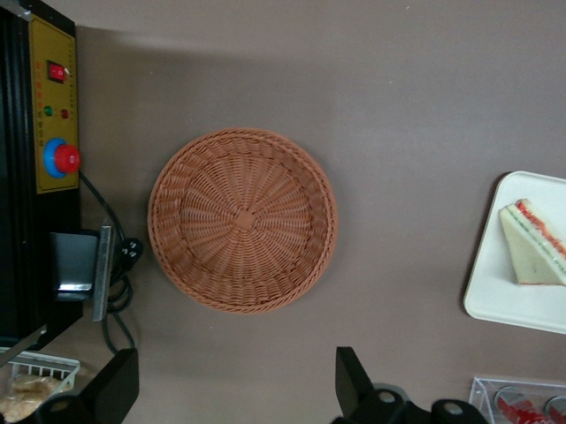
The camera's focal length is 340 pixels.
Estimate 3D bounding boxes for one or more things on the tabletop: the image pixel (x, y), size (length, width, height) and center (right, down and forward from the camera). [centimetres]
round wicker basket: [241, 220], [27.9, 27.7, 5.6], [-6.1, 1.5, 54.8] cm

